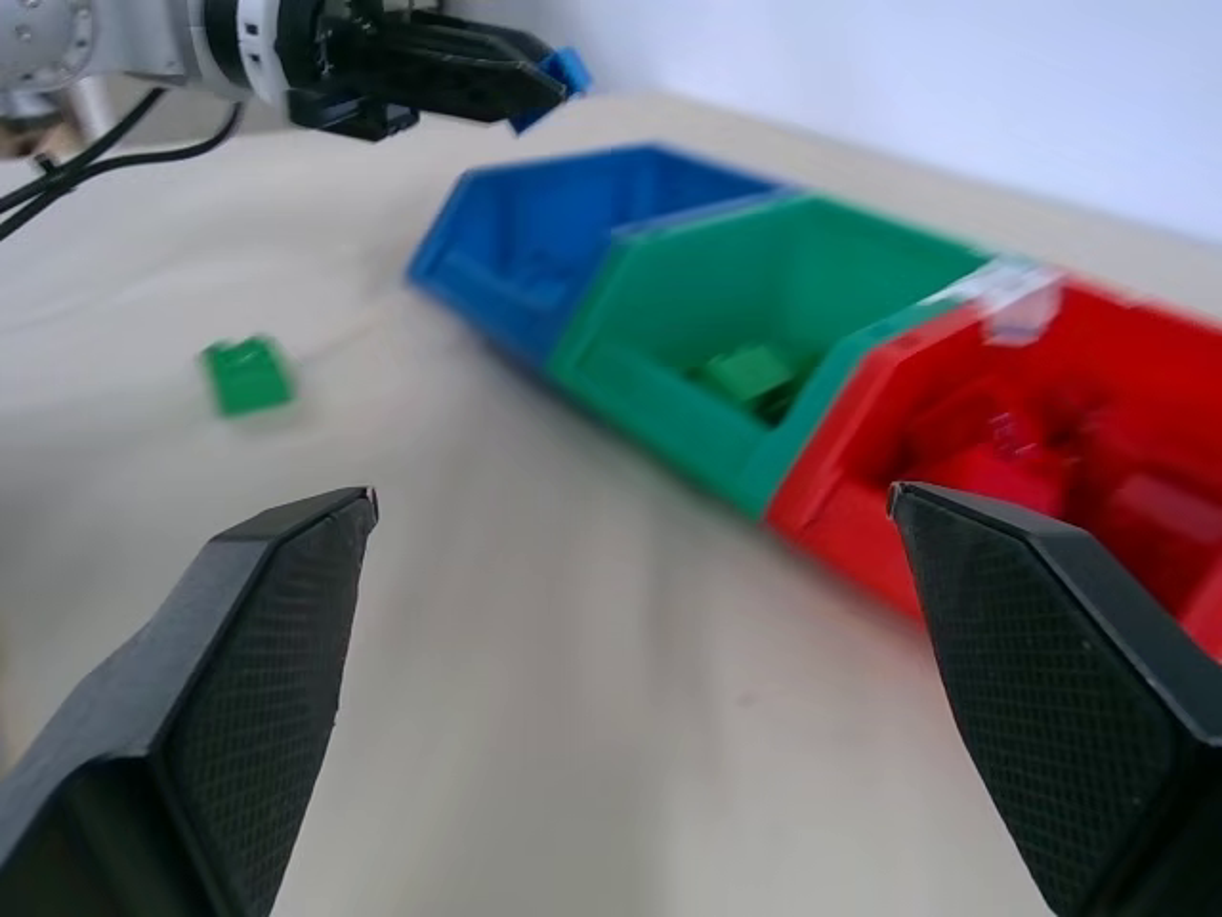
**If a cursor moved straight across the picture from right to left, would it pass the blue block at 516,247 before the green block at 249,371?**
yes

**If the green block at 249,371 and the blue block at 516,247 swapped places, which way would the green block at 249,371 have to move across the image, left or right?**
right

